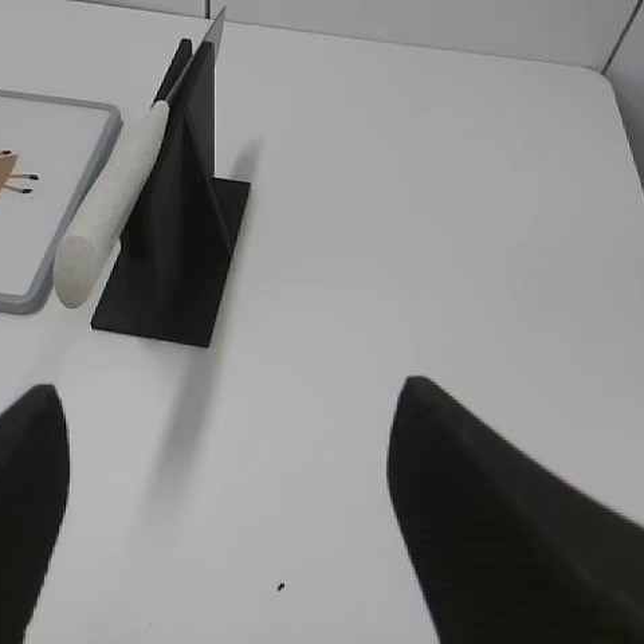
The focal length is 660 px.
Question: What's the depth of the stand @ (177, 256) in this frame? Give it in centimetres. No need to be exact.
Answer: 42 centimetres or so.

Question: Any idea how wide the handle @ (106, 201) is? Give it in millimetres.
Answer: It's about 21 millimetres across.

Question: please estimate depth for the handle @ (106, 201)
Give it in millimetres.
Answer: About 286 millimetres.

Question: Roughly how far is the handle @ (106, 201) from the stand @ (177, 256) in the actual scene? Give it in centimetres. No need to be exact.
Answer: Around 13 centimetres, point to point.

